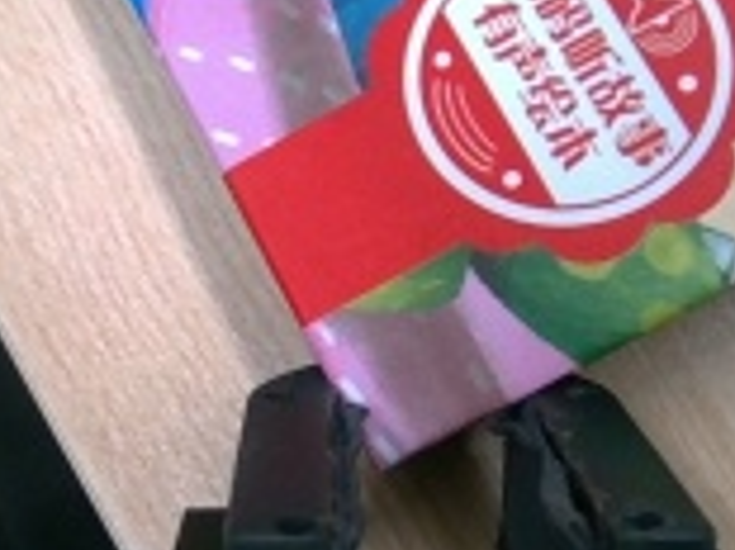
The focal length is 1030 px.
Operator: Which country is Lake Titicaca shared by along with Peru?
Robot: Lake Titicaca is shared by Peru and Bolivia.
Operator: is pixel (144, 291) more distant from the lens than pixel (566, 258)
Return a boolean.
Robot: True
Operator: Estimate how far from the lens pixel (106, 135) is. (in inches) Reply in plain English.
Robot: Close to 4.8 in.
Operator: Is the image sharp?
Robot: No, it's rather blurry.
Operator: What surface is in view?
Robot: It's a light brown surface with a wood grain.
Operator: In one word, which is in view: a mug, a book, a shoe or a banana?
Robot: Book
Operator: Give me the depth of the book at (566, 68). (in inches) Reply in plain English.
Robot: It's about 4.0 in away.
